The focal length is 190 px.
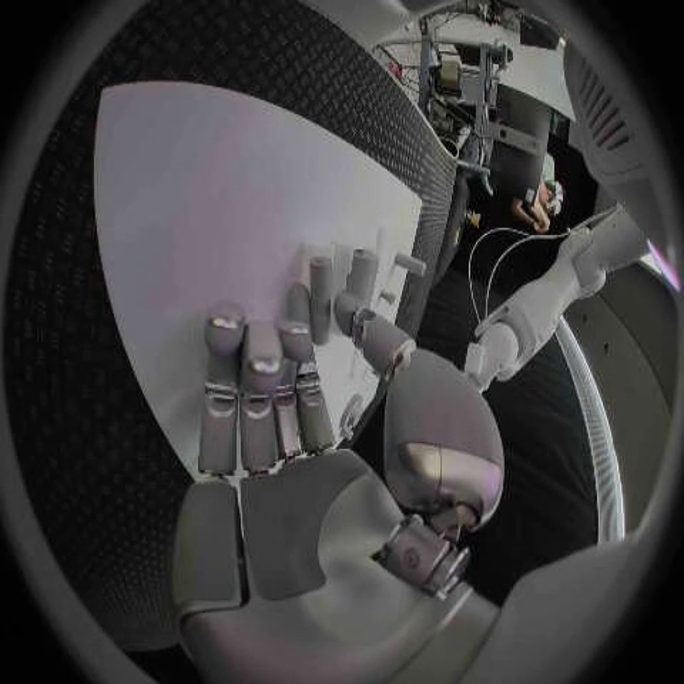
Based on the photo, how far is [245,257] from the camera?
94 millimetres

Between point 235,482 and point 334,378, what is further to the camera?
point 334,378

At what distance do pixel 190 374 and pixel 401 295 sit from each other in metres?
0.351

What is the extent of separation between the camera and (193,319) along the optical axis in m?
0.081

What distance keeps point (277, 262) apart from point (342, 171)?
77 millimetres

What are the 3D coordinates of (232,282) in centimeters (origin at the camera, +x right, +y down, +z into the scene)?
(-5.6, -2.5, 9.3)

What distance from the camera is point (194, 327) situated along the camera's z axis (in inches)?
3.27

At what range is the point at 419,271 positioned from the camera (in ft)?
0.738

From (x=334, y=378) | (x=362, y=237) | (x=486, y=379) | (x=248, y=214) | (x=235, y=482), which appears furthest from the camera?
(x=486, y=379)

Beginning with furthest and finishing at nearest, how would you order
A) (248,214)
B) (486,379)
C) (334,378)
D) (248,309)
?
(486,379) > (334,378) > (248,309) > (248,214)

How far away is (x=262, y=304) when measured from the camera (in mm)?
115

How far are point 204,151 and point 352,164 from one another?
0.111 m

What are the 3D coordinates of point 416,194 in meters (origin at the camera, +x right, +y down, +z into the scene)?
(0.127, -0.187, 0.256)

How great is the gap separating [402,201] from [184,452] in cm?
30.3

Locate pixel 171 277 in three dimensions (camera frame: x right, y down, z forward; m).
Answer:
(-0.074, -0.023, 0.066)

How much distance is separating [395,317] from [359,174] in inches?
10.38

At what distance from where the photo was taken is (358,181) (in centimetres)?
14.0

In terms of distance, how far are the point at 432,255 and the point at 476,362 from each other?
0.304 meters

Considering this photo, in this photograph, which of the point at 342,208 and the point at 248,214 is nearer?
the point at 248,214

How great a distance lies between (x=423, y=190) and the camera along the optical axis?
0.279 metres

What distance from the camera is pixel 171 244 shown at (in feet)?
0.200

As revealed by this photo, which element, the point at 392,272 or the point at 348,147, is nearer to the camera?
the point at 348,147

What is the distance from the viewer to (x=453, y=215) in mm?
1121
